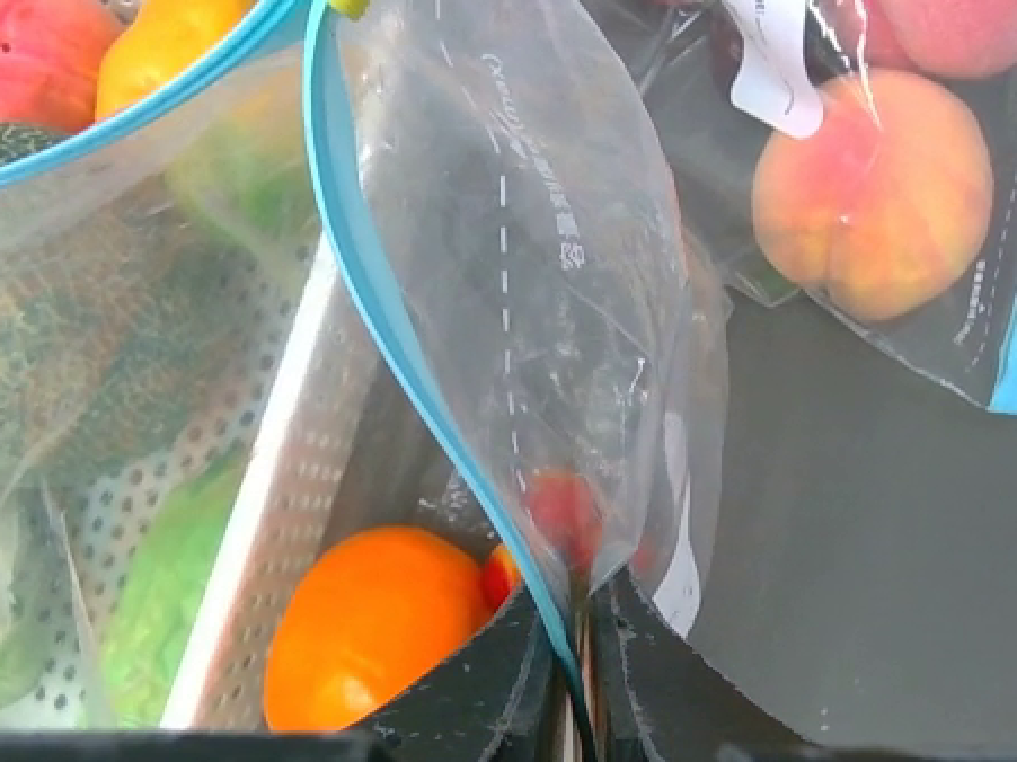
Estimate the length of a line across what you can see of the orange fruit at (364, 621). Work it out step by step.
True size ≈ 7.3 cm
Edges: (264, 697), (458, 551)
Apparent size = sqrt((458 - 264)^2 + (697 - 551)^2) = 243 px
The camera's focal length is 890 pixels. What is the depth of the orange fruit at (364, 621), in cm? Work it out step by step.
Distance from the camera = focal length * true size / apparent size = 890 * 7.3 / 243 = 26.7 cm
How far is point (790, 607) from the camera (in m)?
0.304
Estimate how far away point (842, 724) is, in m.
0.295
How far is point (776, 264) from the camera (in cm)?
29.5
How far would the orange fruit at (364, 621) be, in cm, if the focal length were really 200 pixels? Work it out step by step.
Distance from the camera = focal length * true size / apparent size = 200 * 7.3 / 243 = 6.0 cm
